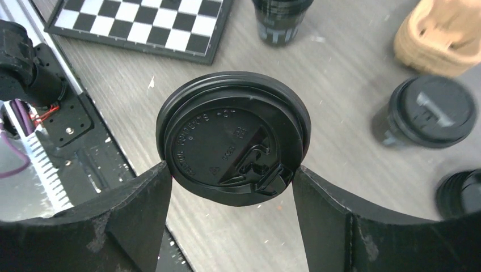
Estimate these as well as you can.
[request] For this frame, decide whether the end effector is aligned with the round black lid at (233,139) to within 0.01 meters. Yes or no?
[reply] no
